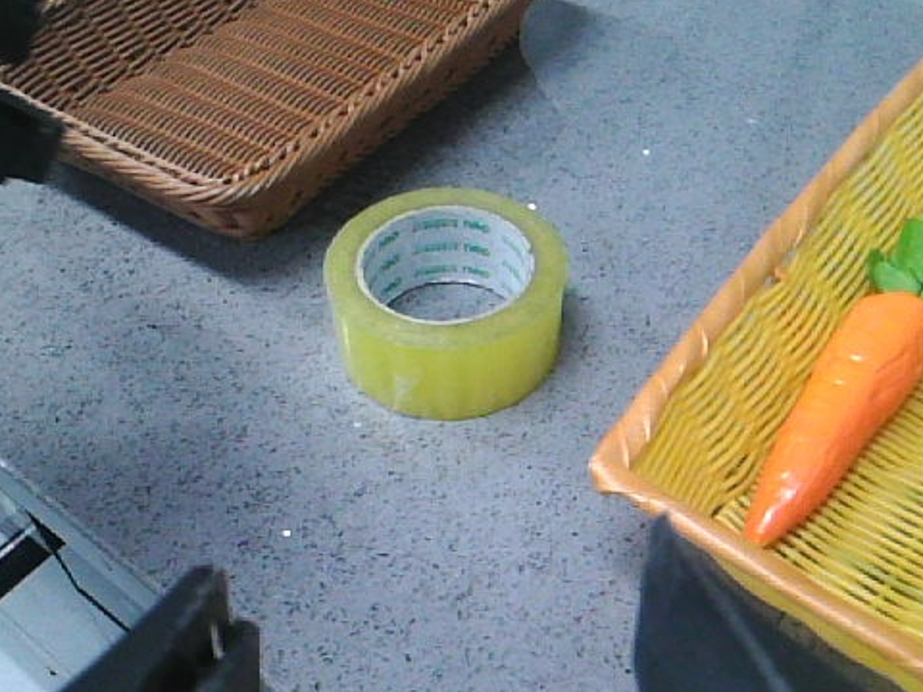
[request] Which side of the toy carrot, right or left in the image, would need padding to protect it from a sideways knock against the tape?
[A] left [B] right
[reply] A
[request] The toy carrot never gets reached by a sideways scan starting at the image centre if the scan goes which way, right or left?
[A] right [B] left
[reply] B
